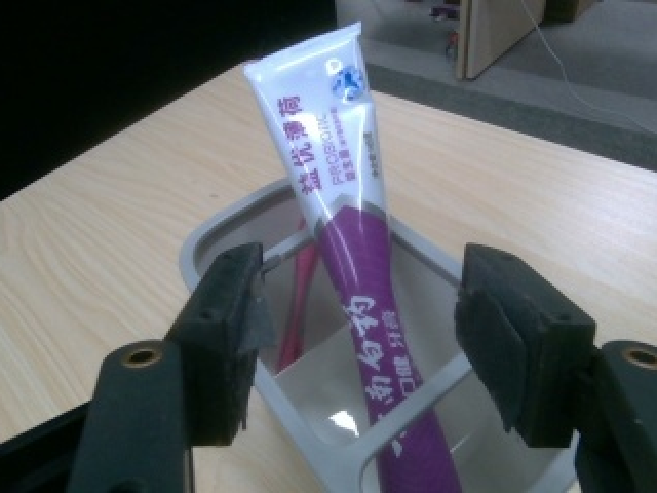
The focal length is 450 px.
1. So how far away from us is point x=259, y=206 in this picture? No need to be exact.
20 cm.
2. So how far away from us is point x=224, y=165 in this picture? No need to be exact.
41 cm.
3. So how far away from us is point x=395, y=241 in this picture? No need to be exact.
17 cm.
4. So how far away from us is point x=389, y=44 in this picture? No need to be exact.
206 cm.
